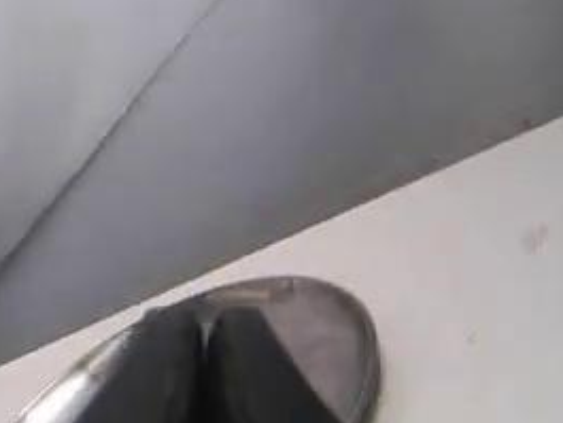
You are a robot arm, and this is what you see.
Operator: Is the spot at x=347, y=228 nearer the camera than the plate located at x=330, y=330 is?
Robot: no
